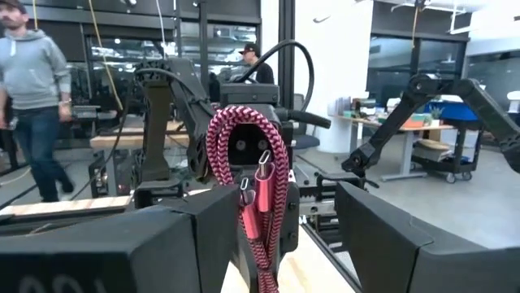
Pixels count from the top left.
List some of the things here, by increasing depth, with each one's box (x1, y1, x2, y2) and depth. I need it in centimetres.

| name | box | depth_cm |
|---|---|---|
| blue plastic bin | [423, 101, 479, 121] | 317.6 |
| black utility cart | [412, 119, 483, 184] | 343.9 |
| cardboard box | [429, 129, 442, 142] | 376.6 |

